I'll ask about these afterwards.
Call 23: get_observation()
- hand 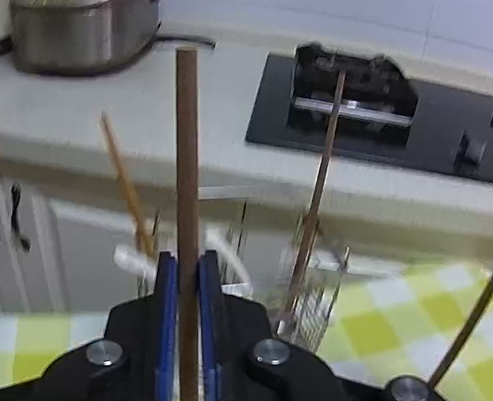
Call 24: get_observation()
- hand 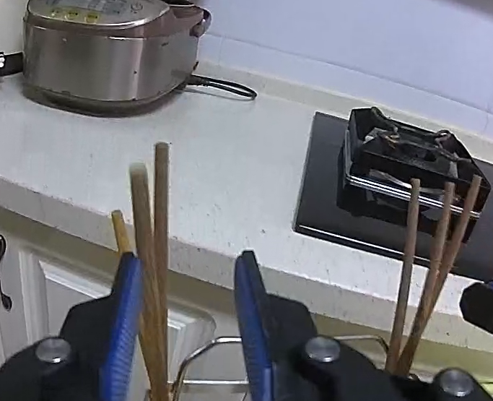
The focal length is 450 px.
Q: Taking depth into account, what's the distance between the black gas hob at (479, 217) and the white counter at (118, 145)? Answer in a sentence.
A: The distance separating the black gas hob at (479, 217) and the white counter at (118, 145) is roughly 51.4 centimeters.
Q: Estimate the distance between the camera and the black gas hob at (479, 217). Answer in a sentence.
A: The camera depth at the black gas hob at (479, 217) is 58.4 centimeters.
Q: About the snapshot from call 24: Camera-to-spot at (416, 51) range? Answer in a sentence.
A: The camera's distance to the spot at (416, 51) comes out to 83.4 centimeters.
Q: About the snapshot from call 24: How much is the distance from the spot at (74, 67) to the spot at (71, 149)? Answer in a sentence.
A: The 3D distance between the spot at (74, 67) and the spot at (71, 149) comes to 13.4 centimeters.
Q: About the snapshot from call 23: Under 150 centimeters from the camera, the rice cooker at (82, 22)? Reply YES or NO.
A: YES
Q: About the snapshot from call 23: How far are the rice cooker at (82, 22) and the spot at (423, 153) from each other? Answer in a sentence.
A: The Euclidean distance from the rice cooker at (82, 22) to the spot at (423, 153) measures 58.2 centimeters.
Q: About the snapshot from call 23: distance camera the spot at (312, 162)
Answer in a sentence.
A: The estimated depth of the spot at (312, 162) from the camera is 56.4 centimeters.
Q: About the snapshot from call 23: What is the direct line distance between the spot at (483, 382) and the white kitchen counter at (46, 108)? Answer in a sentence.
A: The real-world distance between the spot at (483, 382) and the white kitchen counter at (46, 108) is approximately 68.7 centimeters.
